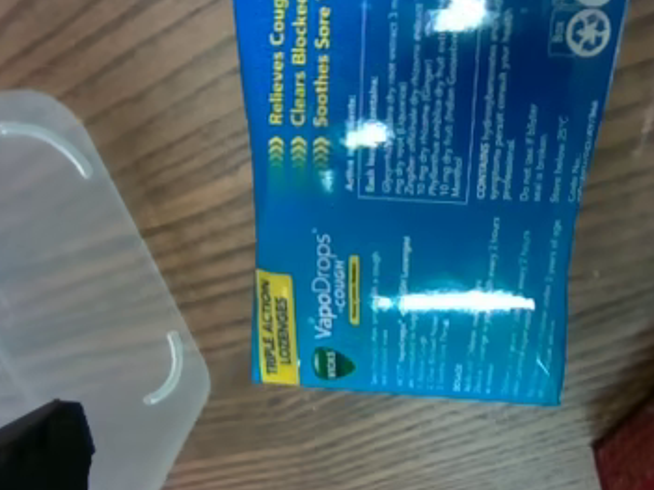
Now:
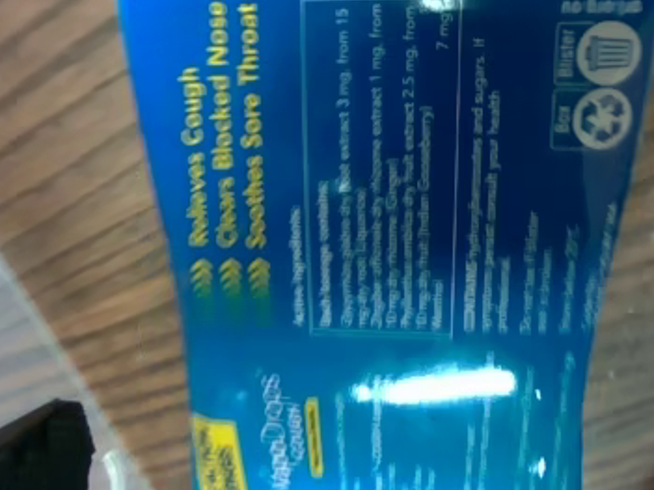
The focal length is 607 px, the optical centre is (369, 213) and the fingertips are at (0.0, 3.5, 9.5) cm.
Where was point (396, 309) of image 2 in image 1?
[425, 179]
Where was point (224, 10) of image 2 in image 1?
out of view
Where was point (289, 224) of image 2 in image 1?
[347, 109]
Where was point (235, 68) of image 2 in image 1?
out of view
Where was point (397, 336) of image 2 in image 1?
[425, 201]
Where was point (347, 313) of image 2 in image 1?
[387, 182]
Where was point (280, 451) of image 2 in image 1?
[324, 304]
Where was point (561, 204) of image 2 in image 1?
[555, 98]
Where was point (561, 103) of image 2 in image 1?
[558, 19]
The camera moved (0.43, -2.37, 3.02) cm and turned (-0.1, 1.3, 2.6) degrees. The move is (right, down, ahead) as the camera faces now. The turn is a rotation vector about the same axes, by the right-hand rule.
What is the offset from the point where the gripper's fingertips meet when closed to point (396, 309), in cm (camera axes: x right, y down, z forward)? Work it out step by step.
In image 1: (425, 179)
Lens distortion: small
With the camera's turn undone = (425, 179) rotated by (0.1, -1.3, -2.6) degrees = (410, 176)
Parallax in y = 176 - 309 = -133 px
Pixels from centre = 176 - 213 = -37 px
Depth = (focal length · move down - pixels from centre · move ahead) / parallax = (607 · (-2.37) - (-37) · 3.02) / (-133) = (-1438.59 - (-111.74)) / (-133) = -1326.85 / (-133) = 10.0 cm
Right of the camera = (x - centre x) · depth / focal length = (396 - 369) · 10.0 / 607 = 0.4 cm
Down from the camera = (y - centre y) · depth / focal length = (309 - 213) · 10.0 / 607 = 1.6 cm
From the fingertips = (right, down, depth) - fingertips = (0.4, 1.6, 10.0) - (0.0, 3.5, 9.5) = (0.4, -1.9, 0.5) cm
Between the fingers? maybe
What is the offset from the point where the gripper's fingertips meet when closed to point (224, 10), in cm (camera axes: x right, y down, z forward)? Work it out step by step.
In image 1: out of view, so can't triangulate
Estimated depth ≈ 9.1 cm
Right of the camera = (x - centre x) · depth / focal length = (224 - 369) · 9.1 / 607 = -2.2 cm
Down from the camera = (y - centre y) · depth / focal length = (10 - 213) · 9.1 / 607 = -3.0 cm
From the fingertips = (right, down, depth) - fingertips = (-2.2, -3.0, 9.1) - (0.0, 3.5, 9.5) = (-2.2, -6.5, -0.4) cm
Between the fingers? no
